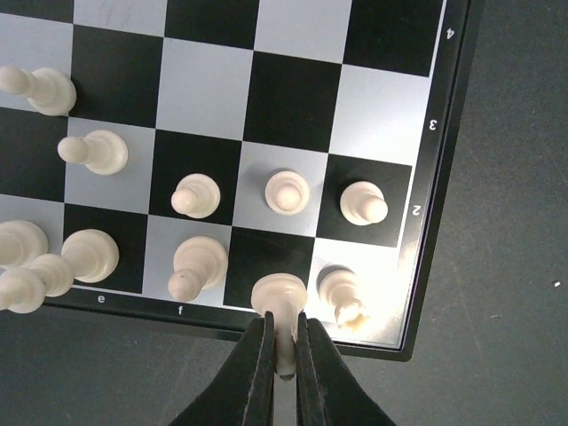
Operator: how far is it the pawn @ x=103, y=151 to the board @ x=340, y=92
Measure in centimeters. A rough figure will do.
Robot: ~8 cm
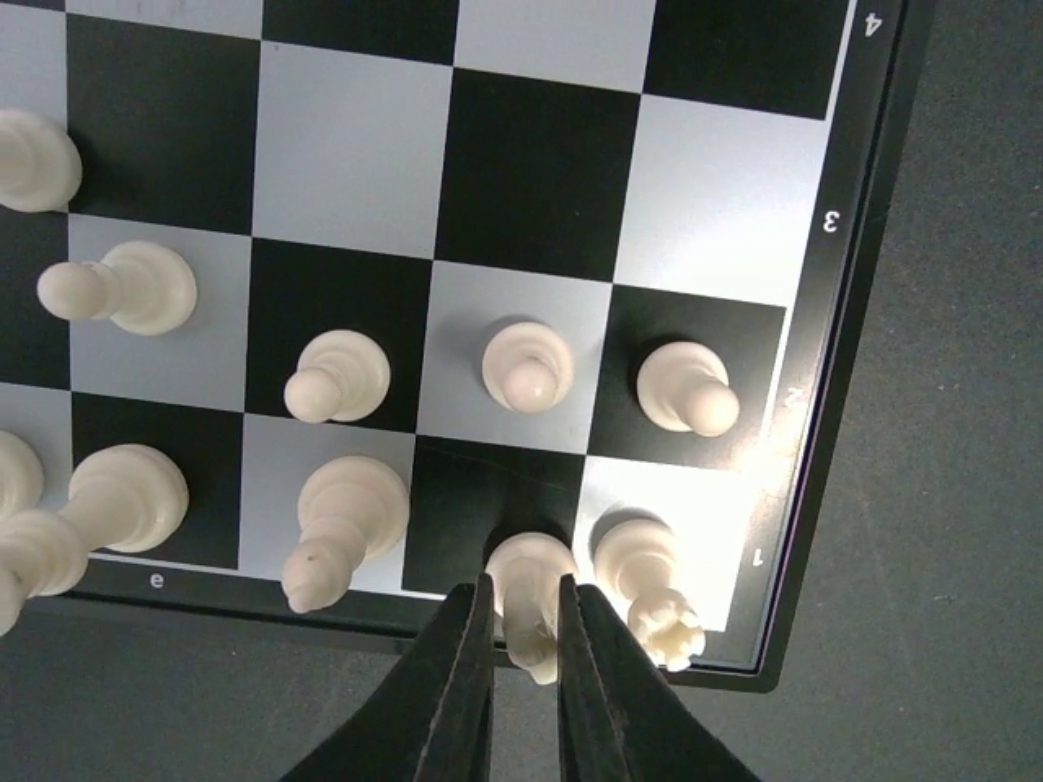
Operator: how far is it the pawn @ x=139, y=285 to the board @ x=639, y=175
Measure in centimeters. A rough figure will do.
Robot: ~8 cm
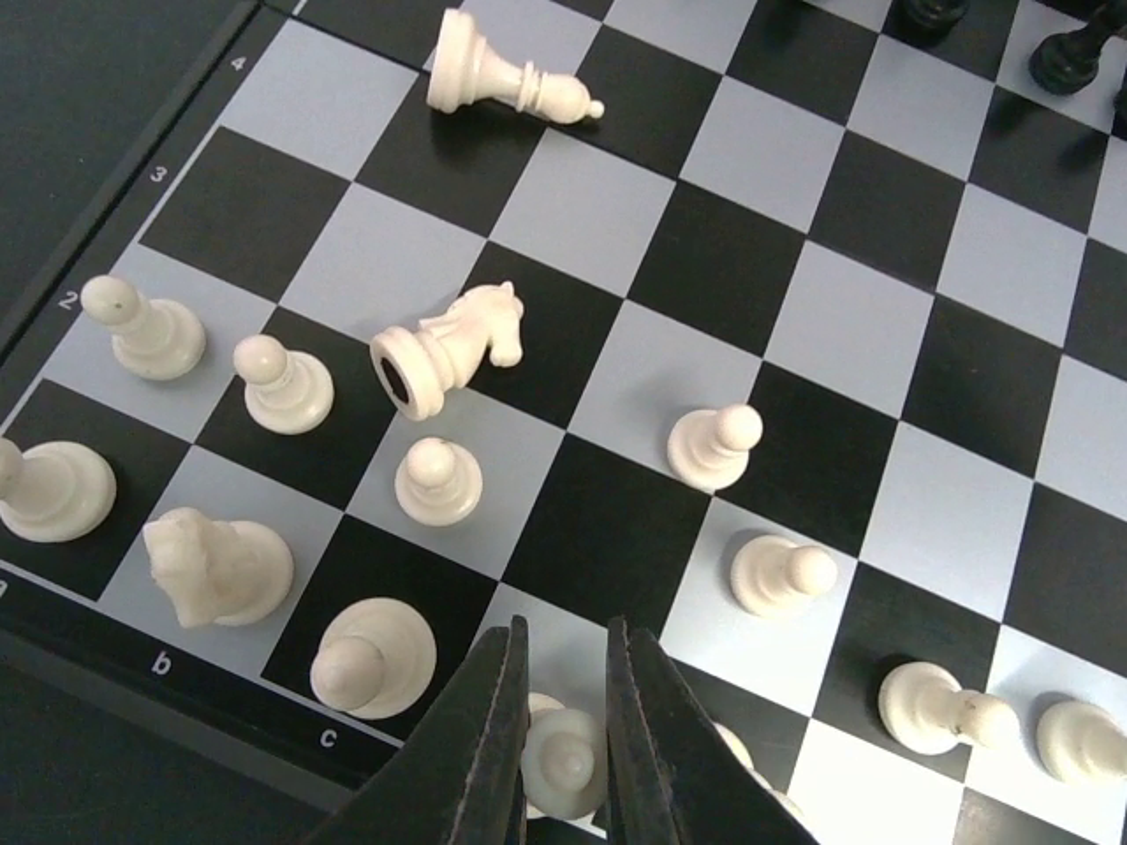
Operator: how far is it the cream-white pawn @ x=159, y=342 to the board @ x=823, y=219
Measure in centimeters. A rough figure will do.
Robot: ~14 cm
